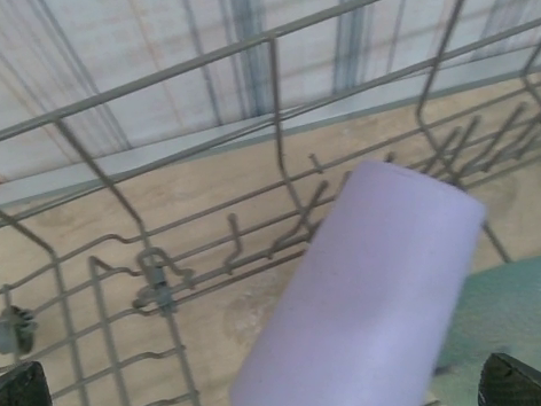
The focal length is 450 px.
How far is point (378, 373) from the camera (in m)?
0.17
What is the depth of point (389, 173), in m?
0.18
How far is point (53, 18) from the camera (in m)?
0.29
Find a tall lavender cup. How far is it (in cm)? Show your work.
Location: (327, 393)
Opposite edges: (282, 296), (438, 353)
Apparent size = √((438 − 282)² + (353 − 296)²) = 166 px
Physical size ≈ 7.0 cm
Depth = focal length × physical size / apparent size = 450 × 7.0 / 166 = 19.0 cm
